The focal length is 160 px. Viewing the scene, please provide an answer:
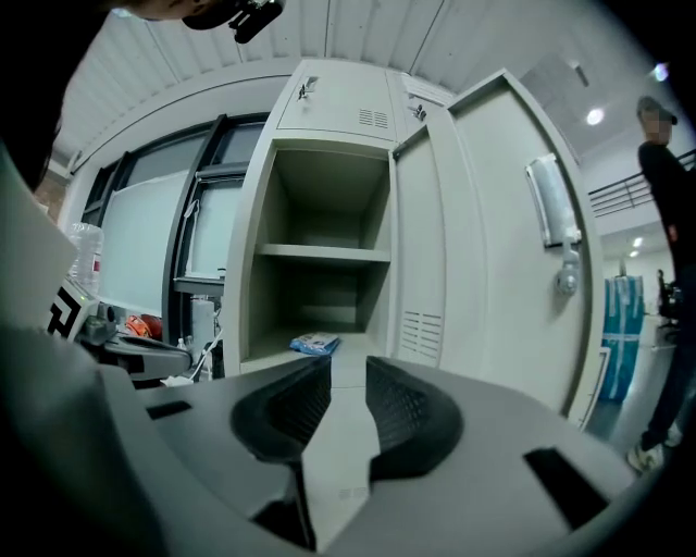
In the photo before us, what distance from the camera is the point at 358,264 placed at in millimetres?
431

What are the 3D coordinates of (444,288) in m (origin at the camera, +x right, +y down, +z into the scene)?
(0.121, 0.016, 0.190)

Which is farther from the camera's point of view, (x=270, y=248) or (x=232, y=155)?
(x=232, y=155)

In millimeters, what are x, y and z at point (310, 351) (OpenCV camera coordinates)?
(-74, 146, 296)

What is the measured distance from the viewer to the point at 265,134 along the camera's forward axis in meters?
0.253

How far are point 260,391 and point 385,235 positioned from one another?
1.186 feet

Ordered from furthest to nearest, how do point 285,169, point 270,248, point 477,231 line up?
point 285,169 > point 270,248 > point 477,231

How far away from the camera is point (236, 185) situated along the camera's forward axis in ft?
3.148

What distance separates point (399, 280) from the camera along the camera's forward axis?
0.872 ft

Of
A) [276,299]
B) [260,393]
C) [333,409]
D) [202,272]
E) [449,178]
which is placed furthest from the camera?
[202,272]

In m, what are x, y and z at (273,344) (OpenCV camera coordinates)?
(-0.166, 0.151, 0.330)

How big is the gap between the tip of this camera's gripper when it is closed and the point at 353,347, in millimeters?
281

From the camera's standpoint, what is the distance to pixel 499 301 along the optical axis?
0.131 meters

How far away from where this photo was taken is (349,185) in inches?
17.97

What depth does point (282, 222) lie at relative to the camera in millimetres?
511

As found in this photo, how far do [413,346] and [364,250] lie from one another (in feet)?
0.634

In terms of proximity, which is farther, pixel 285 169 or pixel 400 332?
pixel 285 169

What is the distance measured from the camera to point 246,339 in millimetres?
240

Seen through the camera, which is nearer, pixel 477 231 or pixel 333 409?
pixel 477 231

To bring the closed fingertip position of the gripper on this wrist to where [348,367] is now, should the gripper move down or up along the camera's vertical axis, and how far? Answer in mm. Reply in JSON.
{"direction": "down", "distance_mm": 102}

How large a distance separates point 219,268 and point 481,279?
125.4cm

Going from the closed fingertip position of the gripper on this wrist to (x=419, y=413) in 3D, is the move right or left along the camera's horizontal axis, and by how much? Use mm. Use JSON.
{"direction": "right", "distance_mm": 38}

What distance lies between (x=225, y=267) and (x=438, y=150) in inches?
46.98

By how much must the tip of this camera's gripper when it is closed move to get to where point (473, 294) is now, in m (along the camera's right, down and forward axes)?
(0.142, -0.033, 0.046)

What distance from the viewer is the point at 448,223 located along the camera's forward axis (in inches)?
7.10

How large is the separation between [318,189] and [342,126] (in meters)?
0.233

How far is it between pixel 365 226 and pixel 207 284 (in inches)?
39.84
